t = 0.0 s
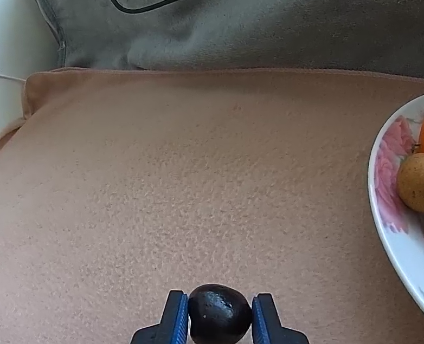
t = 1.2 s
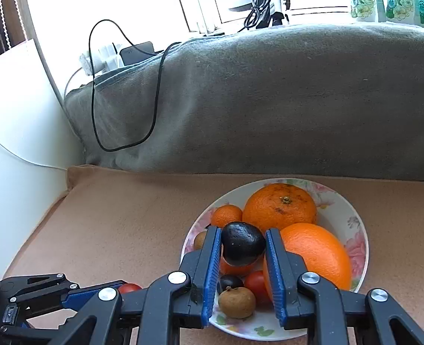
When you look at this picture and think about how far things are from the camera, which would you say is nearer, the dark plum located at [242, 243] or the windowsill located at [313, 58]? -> the dark plum
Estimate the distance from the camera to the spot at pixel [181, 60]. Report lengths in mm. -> 248 millimetres
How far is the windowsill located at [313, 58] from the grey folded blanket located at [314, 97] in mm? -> 40 millimetres
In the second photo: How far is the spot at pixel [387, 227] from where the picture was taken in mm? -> 183 millimetres
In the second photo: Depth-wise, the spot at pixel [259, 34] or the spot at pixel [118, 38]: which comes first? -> the spot at pixel [259, 34]
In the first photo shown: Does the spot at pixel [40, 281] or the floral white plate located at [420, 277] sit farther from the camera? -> the spot at pixel [40, 281]
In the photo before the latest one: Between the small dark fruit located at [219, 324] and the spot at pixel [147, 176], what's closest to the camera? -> the small dark fruit located at [219, 324]
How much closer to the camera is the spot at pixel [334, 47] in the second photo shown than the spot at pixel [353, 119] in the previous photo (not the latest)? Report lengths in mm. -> 49 millimetres
